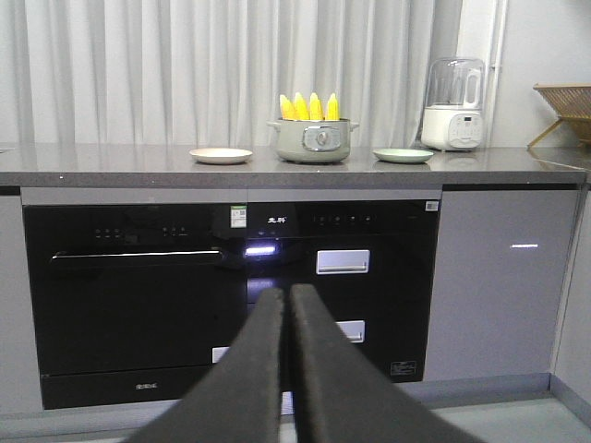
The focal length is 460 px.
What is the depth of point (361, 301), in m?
1.437
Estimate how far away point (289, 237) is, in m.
1.348
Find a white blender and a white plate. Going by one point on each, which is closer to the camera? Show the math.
White blender: pixel (452, 117), depth: about 177.6 cm
White plate: pixel (214, 156), depth: about 135.5 cm
Comparison: 135.5 < 177.6
Closer to the camera: white plate
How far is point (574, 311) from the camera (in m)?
1.502
